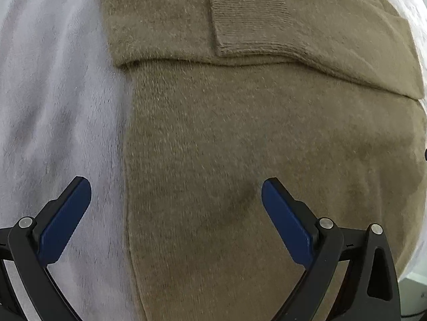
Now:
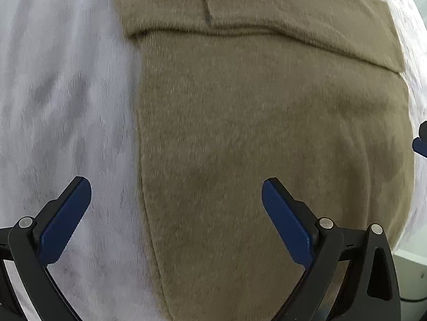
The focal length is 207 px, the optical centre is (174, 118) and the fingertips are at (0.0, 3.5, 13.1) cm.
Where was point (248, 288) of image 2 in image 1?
out of view
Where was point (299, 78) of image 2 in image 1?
[319, 120]
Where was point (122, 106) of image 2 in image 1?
[110, 151]
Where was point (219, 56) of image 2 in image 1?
[225, 93]
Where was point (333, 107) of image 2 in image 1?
[353, 151]
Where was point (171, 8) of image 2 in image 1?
[169, 31]
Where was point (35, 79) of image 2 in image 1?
[16, 113]
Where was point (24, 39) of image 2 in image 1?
[6, 65]
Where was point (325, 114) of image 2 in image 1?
[342, 160]
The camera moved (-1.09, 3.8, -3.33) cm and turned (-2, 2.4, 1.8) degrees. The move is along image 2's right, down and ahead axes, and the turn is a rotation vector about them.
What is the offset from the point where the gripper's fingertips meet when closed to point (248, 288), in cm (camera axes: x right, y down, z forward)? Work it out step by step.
Match in image 1: out of view, so can't triangulate
Depth by eye ≈ 17.6 cm
Right of the camera ≈ 8.9 cm
Down from the camera ≈ 20.6 cm
From the fingertips = (right, down, depth) − fingertips = (8.9, 20.6, 17.6) − (0.0, 3.5, 13.1) = (8.9, 17.1, 4.5) cm
If I closed now, would that point be between the fingertips? no
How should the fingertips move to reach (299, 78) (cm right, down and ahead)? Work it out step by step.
Match in image 1: (319, 120)
Lens distortion: too large to triangulate
Depth by eye ≈ 20.9 cm
Right of the camera ≈ 14.6 cm
Down from the camera ≈ -4.7 cm
From the fingertips = (right, down, depth) − fingertips = (14.6, -4.7, 20.9) − (0.0, 3.5, 13.1) = (14.6, -8.2, 7.8) cm
If I closed now, would that point be between the fingertips? no
